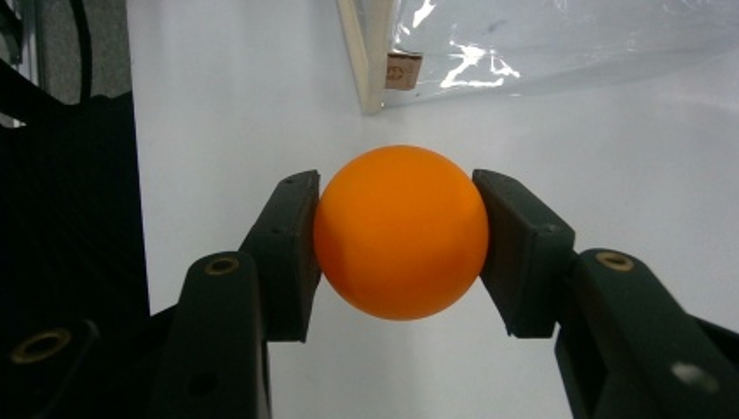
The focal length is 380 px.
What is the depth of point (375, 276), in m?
0.085
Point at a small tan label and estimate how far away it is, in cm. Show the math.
Pixel: (403, 63)
Edges: (388, 70), (417, 73)
Size in pixels = √((417 - 388)² + (73 - 70)²) = 29 px
Real size ≈ 1.5 cm
Distance from the camera = focal length × real size / size in pixels = 380 × 1.5 / 29 = 19.7 cm
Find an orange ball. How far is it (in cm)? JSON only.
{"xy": [401, 217], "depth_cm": 8.4}
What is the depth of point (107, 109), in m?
0.377
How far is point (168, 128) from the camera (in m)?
0.258
